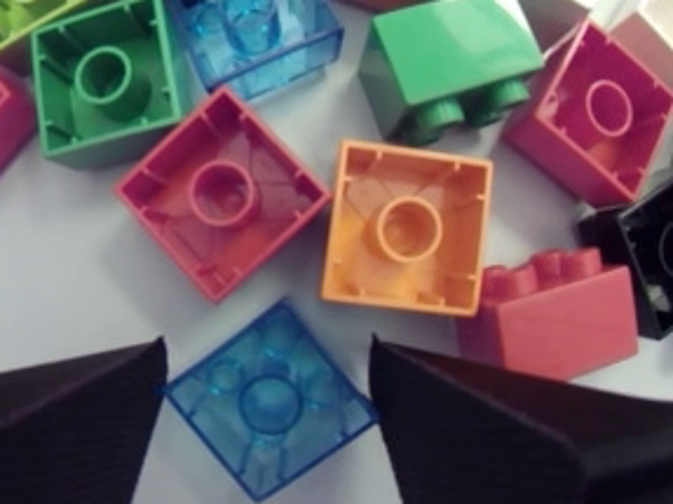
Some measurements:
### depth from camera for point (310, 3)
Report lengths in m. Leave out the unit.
0.107

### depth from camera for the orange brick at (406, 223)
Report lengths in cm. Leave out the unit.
10.9

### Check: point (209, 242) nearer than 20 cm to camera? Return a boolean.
True

